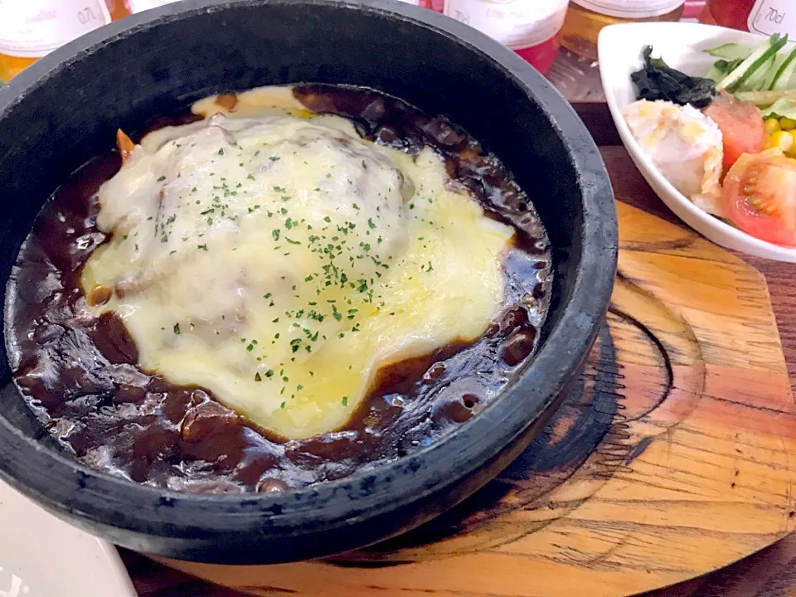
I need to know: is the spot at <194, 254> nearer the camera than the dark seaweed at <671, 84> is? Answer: Yes
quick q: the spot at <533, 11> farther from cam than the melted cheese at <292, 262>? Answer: Yes
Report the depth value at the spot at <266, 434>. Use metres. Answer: Around 0.278 m
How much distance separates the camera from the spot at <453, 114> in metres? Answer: Around 0.337 m
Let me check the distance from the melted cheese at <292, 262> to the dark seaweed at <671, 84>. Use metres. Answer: Around 0.190 m
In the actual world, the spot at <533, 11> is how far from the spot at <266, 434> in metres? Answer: Around 0.196 m
